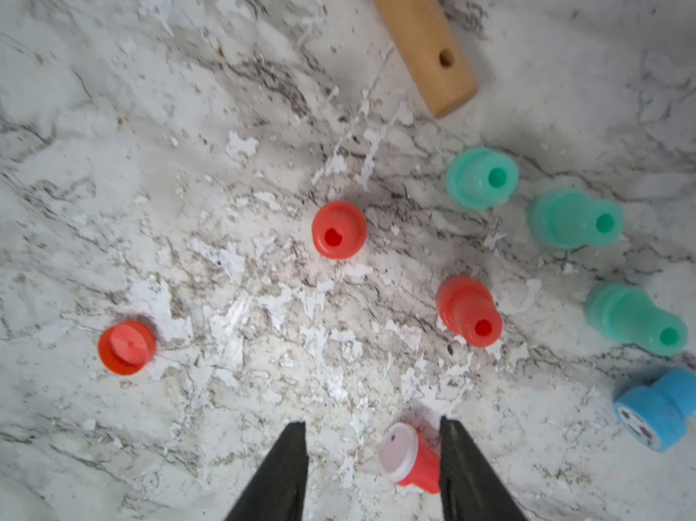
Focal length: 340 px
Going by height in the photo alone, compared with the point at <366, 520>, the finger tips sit higher.
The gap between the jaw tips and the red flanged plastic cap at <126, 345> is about 15.6 centimetres.
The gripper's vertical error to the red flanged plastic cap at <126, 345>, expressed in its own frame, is 3.5 centimetres down.
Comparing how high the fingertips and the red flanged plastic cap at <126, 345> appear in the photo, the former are lower.
